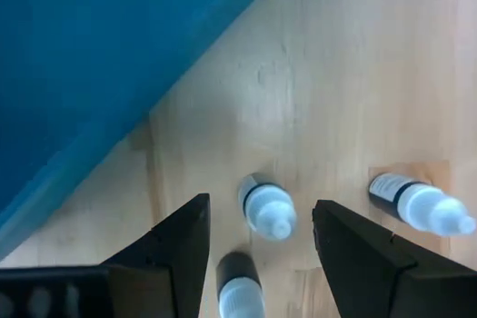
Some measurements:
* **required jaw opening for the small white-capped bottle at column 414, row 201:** 17 millimetres.
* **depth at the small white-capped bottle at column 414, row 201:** 112 millimetres.
